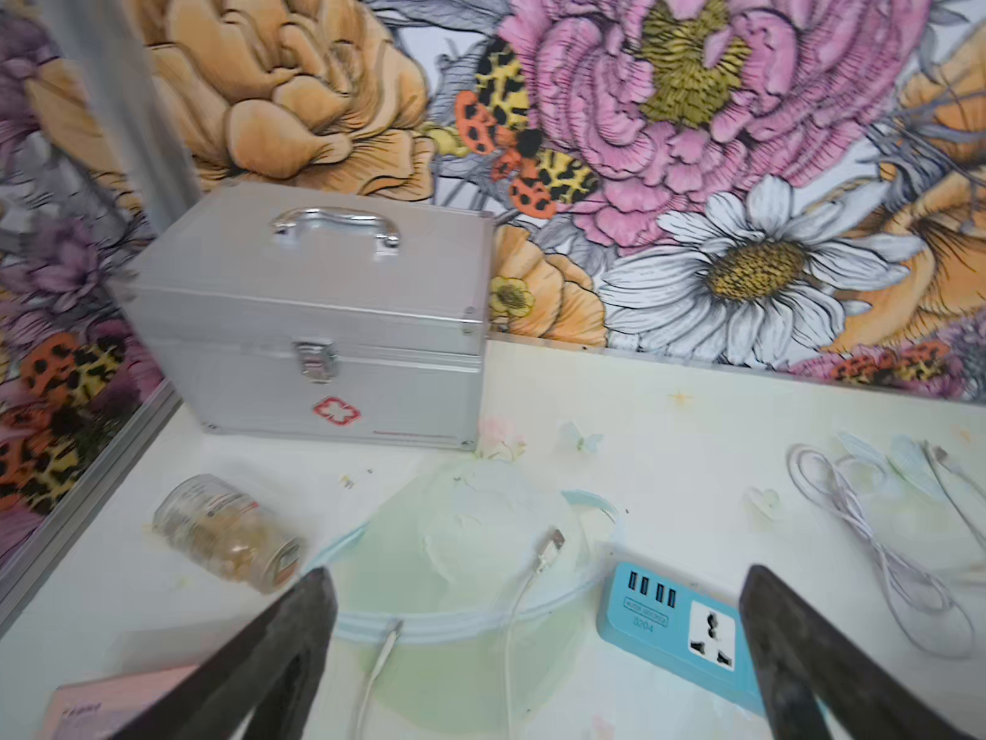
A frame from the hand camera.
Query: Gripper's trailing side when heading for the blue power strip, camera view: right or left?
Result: left
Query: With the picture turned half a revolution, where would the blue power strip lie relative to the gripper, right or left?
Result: left
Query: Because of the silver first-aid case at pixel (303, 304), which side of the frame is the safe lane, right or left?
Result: right
